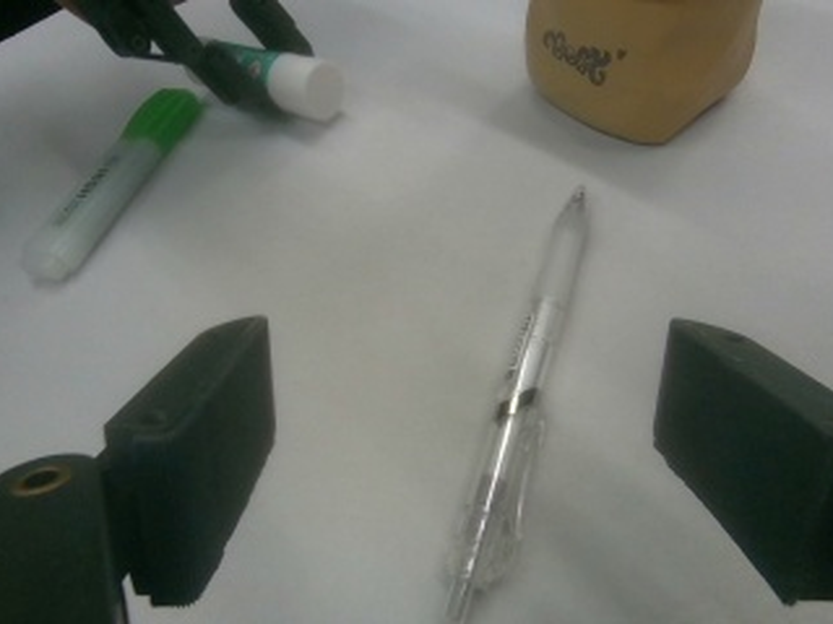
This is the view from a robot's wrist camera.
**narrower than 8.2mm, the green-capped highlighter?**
No

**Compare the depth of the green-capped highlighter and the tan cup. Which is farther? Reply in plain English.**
It would be the green-capped highlighter.

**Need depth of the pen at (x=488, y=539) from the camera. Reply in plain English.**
Estimated at 143mm.

